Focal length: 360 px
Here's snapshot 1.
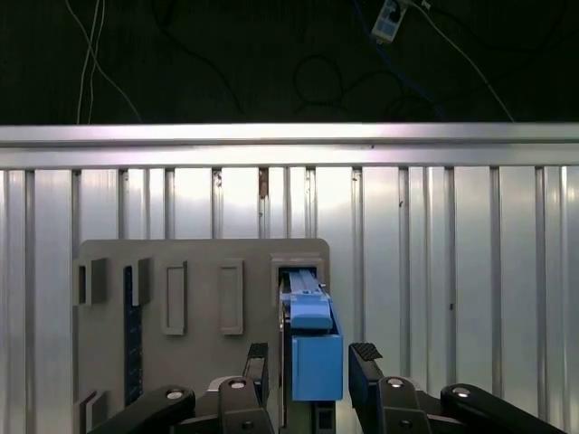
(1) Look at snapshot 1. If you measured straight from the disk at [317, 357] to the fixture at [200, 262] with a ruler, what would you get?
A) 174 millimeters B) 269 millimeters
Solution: A)
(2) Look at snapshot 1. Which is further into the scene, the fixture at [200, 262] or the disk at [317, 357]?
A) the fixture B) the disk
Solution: A)
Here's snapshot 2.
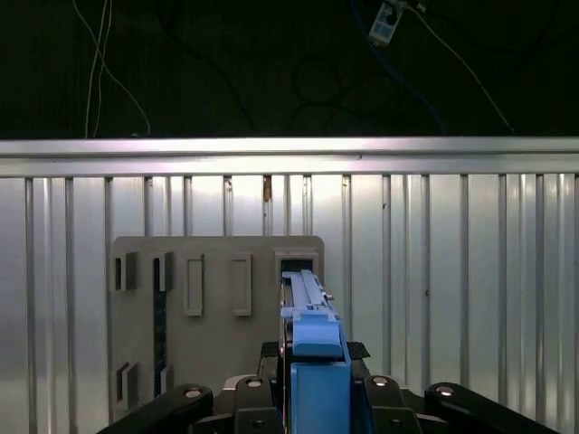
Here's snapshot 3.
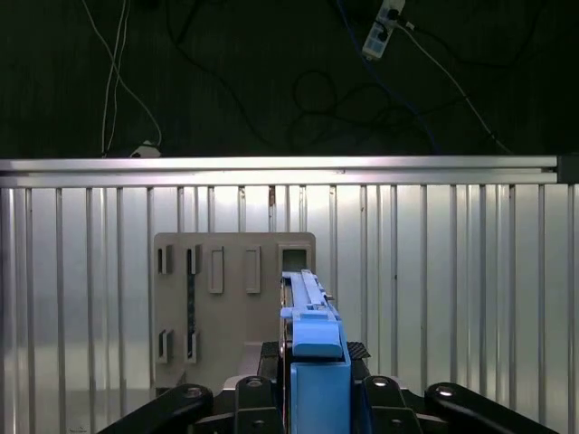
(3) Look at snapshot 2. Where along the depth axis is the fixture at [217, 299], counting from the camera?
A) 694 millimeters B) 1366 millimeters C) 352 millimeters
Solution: C)
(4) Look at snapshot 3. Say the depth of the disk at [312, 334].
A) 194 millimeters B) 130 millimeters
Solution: B)
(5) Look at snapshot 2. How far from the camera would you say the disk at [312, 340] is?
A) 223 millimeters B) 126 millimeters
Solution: B)
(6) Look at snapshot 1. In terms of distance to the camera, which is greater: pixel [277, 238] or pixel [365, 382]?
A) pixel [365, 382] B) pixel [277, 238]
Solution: B)
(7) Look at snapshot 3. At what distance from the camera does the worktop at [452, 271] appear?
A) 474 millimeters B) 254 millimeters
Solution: A)
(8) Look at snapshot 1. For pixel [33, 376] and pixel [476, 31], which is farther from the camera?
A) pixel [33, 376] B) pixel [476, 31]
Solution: B)
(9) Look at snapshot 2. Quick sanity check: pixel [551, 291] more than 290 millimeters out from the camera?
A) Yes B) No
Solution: A)
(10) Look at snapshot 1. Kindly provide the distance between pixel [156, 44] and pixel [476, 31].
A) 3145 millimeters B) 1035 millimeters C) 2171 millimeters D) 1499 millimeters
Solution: B)
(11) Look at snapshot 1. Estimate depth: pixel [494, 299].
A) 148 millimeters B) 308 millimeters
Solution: B)
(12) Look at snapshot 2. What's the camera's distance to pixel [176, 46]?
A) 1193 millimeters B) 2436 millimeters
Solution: A)
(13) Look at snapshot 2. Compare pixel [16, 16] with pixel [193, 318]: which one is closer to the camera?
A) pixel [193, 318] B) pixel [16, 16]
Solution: A)
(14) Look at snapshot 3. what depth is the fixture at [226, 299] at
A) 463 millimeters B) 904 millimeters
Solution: A)
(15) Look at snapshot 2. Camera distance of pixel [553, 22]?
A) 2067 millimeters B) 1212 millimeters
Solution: B)
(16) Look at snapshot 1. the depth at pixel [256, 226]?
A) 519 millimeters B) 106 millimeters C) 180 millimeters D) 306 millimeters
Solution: D)
